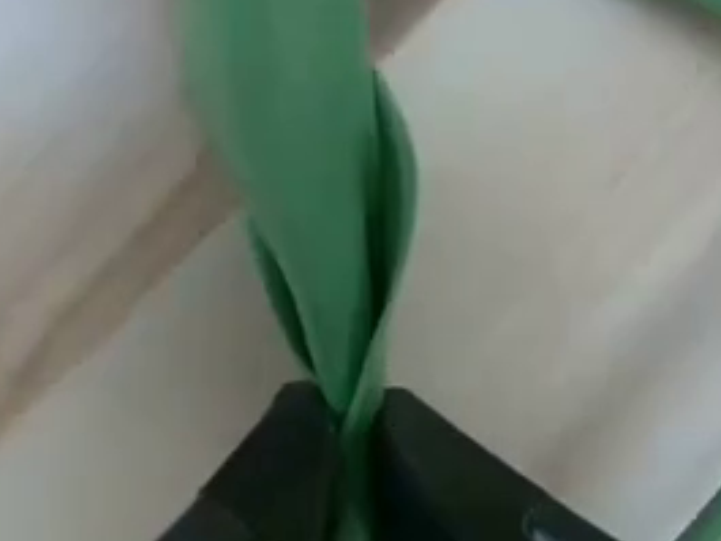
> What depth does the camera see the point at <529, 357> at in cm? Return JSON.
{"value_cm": 12.2}
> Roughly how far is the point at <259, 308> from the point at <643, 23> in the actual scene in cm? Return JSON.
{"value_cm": 6.4}
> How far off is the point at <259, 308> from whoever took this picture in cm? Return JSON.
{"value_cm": 11.2}
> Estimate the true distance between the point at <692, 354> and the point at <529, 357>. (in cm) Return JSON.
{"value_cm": 2.4}
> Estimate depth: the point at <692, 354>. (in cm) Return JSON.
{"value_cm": 12.8}
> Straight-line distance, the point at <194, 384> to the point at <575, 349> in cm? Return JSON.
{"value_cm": 5.2}
